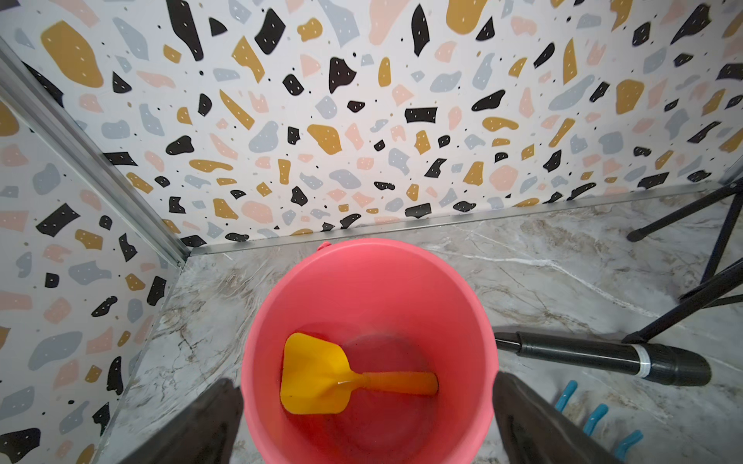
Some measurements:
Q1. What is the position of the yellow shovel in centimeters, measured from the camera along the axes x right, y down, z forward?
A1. (-5.6, 13.2, 27.8)

